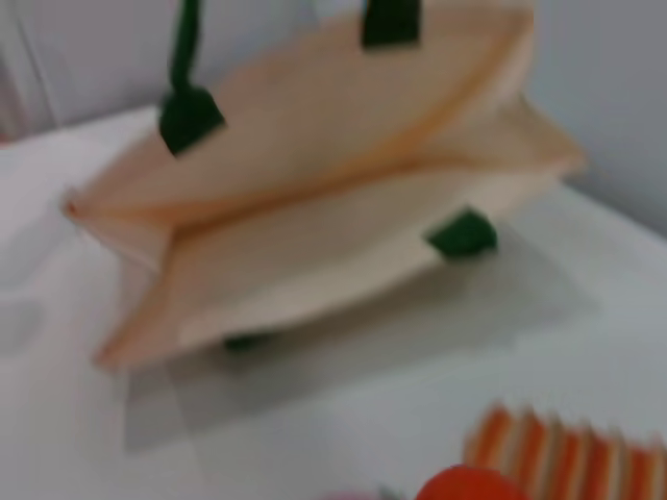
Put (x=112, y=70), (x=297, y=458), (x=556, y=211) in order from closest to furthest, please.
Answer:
(x=297, y=458), (x=556, y=211), (x=112, y=70)

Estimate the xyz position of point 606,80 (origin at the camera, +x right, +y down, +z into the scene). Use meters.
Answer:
(0.233, -0.150, 0.560)

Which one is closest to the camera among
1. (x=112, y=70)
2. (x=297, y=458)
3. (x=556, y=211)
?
(x=297, y=458)

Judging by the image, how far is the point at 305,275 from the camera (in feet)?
1.234

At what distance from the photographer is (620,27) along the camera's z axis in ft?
1.735

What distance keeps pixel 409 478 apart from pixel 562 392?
0.338 ft

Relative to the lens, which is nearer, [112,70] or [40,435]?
[40,435]

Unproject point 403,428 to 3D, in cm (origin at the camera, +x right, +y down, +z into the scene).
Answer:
(3.5, 10.0, 35.5)

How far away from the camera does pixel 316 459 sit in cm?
34.5

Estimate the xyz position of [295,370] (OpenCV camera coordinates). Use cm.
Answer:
(-2.9, 7.6, 40.2)

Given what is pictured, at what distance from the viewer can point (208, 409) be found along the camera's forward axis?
0.385 meters

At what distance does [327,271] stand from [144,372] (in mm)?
146

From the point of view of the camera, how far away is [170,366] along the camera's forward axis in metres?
0.419

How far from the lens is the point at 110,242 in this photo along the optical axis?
0.420 metres

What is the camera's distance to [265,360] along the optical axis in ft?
1.351

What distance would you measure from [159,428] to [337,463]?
11.2 cm

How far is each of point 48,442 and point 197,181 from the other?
0.600ft

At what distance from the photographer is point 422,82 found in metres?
0.403

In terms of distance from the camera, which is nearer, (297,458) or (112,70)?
(297,458)

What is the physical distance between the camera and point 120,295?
1.635 feet

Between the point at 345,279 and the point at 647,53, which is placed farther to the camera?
the point at 647,53

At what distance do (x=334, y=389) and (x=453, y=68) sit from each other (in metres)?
0.213

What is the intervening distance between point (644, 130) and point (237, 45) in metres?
0.683
